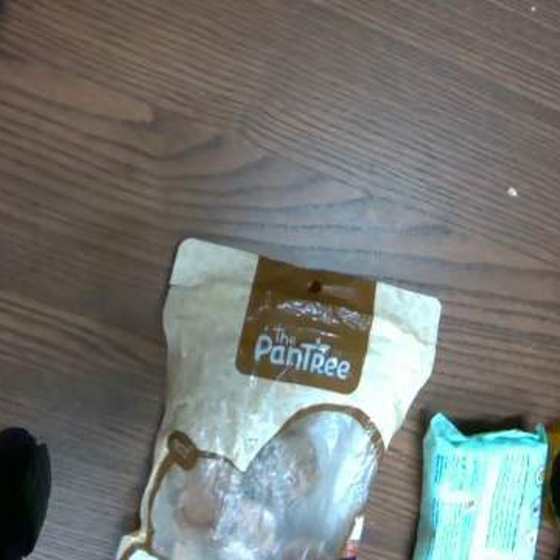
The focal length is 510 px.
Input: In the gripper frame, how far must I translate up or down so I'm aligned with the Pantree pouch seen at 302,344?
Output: down by 77 millimetres
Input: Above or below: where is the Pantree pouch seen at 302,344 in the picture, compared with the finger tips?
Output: above
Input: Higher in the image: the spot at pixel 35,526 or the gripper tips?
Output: the gripper tips
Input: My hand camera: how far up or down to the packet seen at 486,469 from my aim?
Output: down by 152 millimetres
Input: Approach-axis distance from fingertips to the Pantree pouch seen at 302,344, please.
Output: approx. 157 millimetres
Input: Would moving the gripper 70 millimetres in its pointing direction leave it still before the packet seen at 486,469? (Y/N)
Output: Y
